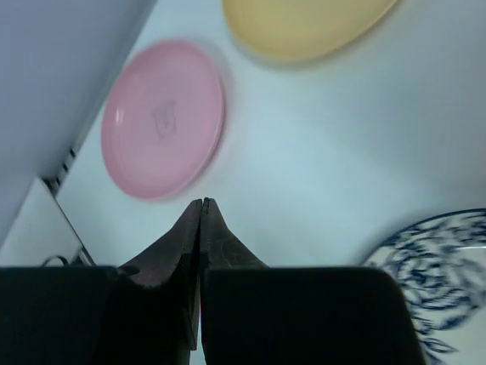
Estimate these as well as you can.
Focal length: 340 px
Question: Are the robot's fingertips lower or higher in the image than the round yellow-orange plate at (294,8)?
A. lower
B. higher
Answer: A

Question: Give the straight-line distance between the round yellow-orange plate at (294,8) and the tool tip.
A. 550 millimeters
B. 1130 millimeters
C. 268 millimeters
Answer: C

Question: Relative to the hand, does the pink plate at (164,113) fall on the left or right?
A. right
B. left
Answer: B

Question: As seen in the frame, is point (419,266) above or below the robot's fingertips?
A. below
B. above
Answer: A

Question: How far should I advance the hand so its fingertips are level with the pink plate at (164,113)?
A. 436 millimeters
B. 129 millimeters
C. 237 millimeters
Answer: C

